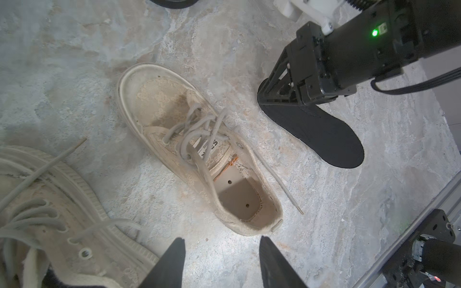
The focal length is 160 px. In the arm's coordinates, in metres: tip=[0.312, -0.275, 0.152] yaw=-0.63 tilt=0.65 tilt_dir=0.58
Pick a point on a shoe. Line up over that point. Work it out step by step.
Shoe: pixel (172, 118)
Going straight down, the gripper lands at: (198, 203)
Error right in the picture ≈ -0.038 m
Error up in the picture ≈ 0.101 m
Picture right, in the arm's axes = (cos(yaw), sin(yaw)) = (cos(-0.63), sin(-0.63)) = (0.808, -0.589)
Picture up, in the arm's axes = (-sin(yaw), cos(yaw)) = (0.589, 0.808)
Move = error right × picture right + error up × picture up = -0.038 × (0.808, -0.589) + 0.101 × (0.589, 0.808) = (0.029, 0.104) m
New position = tip + move = (0.312, -0.275) + (0.029, 0.104) = (0.341, -0.171) m
Length of the move = √(0.029² + 0.104²) = 0.108 m
Lined up already (within 0.02 m)? 0.108 ≥ 0.02, so no
